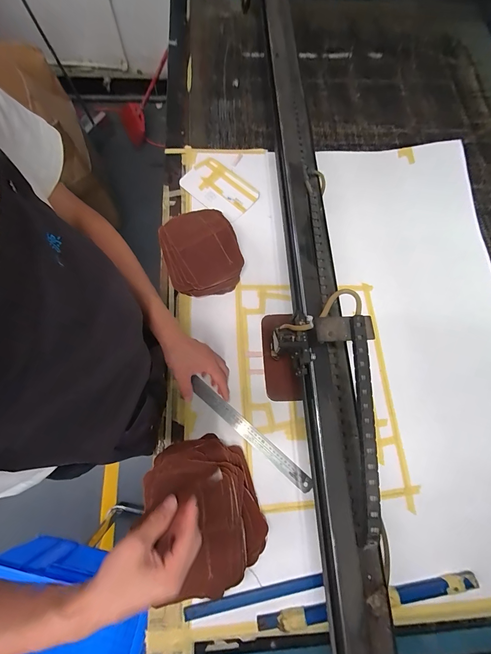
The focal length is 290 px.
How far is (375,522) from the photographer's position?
0.383 metres

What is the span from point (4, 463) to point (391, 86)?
1285mm

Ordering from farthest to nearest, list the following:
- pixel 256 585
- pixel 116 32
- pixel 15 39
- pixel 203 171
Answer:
pixel 116 32 > pixel 15 39 > pixel 203 171 > pixel 256 585

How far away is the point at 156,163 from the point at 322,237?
1412mm

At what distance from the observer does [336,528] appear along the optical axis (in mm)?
419

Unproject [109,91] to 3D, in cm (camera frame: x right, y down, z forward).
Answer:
(-74.7, -129.3, 156.6)

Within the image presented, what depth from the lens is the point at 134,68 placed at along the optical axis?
1.548 m

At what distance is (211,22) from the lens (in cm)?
91.1

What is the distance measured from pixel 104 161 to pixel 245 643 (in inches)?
82.95

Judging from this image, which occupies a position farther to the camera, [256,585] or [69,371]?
[256,585]

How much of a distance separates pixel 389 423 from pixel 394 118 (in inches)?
34.26

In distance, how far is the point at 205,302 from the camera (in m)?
0.676

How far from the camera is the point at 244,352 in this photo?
2.122 feet

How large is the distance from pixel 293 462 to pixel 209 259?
0.475 meters

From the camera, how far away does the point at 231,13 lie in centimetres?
93.4

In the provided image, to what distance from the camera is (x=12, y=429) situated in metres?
0.230

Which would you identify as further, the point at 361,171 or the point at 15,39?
the point at 15,39

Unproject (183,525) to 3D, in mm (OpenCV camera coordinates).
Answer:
(-73, 234, 337)

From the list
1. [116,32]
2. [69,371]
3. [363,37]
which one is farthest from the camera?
[116,32]

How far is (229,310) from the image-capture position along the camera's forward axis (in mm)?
674

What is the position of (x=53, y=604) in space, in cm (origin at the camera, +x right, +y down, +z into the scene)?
(-18.9, 27.4, 28.2)

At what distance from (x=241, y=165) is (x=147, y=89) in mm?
1324

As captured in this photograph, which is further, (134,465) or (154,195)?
(154,195)
